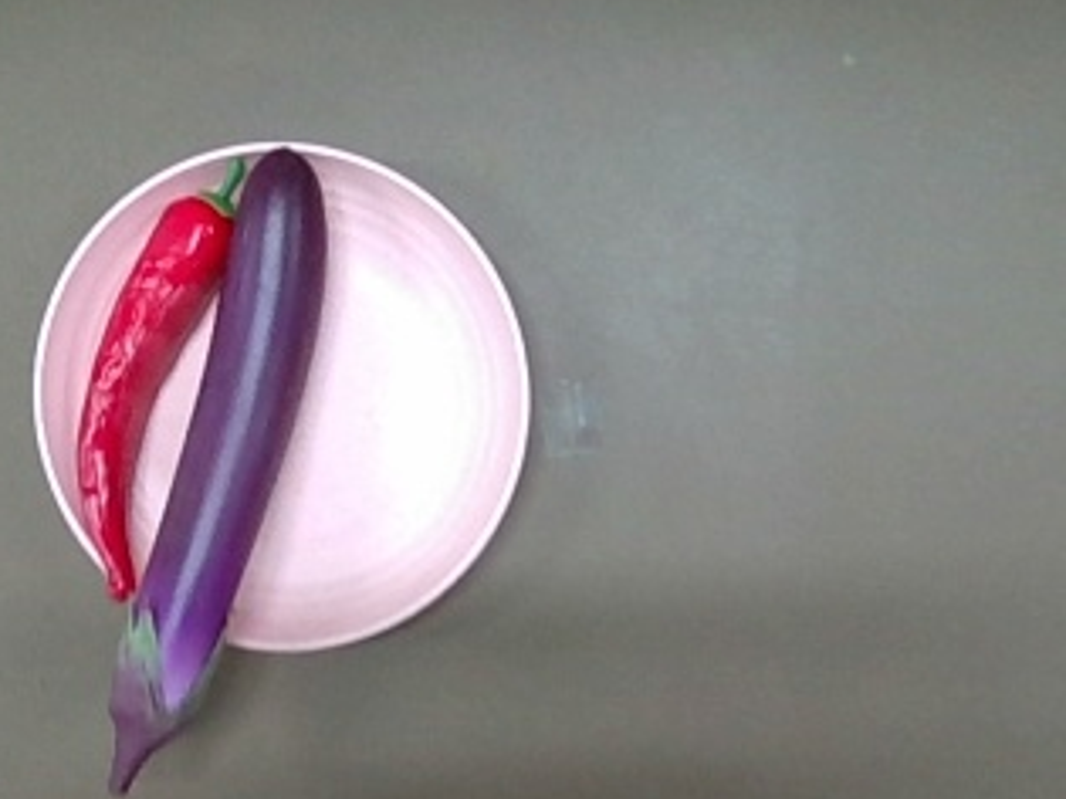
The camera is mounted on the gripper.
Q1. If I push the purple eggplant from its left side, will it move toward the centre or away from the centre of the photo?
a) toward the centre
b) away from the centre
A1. a

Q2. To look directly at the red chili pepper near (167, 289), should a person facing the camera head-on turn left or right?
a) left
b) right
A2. b

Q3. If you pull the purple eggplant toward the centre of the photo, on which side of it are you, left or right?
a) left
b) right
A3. b

